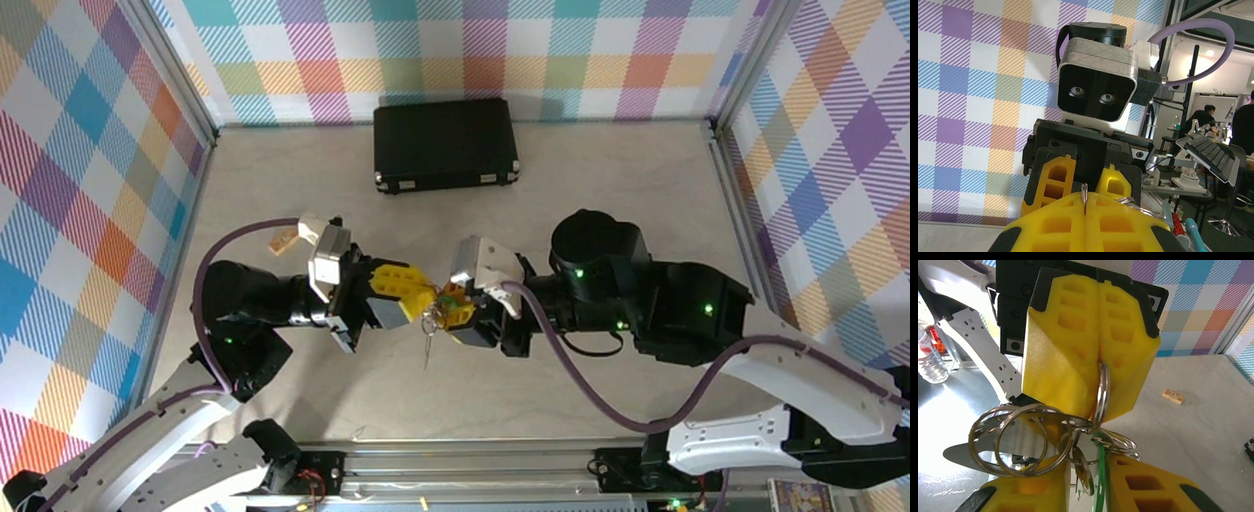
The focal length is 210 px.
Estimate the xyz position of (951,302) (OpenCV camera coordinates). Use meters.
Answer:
(-0.232, -0.148, 0.359)

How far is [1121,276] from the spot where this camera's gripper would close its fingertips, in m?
0.09

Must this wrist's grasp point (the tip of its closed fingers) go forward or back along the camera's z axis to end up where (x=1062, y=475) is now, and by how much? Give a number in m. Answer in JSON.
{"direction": "back", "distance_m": 0.022}

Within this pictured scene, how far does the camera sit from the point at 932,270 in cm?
28.7

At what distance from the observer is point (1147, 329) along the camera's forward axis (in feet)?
0.26

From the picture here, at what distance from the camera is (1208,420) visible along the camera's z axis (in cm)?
60.4

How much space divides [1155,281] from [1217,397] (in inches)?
16.56

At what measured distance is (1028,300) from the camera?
4.57 inches

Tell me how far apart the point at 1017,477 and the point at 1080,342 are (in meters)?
0.05

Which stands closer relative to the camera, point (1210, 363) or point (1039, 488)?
point (1039, 488)

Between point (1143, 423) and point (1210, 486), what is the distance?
8.24 inches

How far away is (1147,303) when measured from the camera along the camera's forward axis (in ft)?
0.30

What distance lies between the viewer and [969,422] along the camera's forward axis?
1.838 feet

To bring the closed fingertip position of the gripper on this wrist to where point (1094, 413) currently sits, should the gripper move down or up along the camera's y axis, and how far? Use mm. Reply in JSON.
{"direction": "up", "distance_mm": 27}

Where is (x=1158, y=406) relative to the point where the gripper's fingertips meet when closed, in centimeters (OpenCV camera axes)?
(22.9, 2.5, 53.9)

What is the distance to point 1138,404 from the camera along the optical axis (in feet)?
2.07

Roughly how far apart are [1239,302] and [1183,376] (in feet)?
1.10

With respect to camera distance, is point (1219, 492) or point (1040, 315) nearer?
point (1040, 315)

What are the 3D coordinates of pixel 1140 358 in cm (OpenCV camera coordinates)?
(1.9, -0.9, 6.9)

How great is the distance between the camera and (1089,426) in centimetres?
6.2

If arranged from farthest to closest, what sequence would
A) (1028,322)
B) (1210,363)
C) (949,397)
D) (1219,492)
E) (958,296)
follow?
(1210,363)
(949,397)
(1219,492)
(958,296)
(1028,322)

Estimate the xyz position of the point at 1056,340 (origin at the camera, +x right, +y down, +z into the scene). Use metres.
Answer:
(-0.008, -0.014, 0.063)

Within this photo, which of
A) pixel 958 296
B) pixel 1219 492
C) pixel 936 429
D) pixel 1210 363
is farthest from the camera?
pixel 1210 363

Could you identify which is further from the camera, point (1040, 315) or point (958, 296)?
point (958, 296)

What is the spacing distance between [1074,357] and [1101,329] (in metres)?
0.02

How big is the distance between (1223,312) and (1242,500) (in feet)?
2.04

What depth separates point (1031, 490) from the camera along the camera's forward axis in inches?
2.82
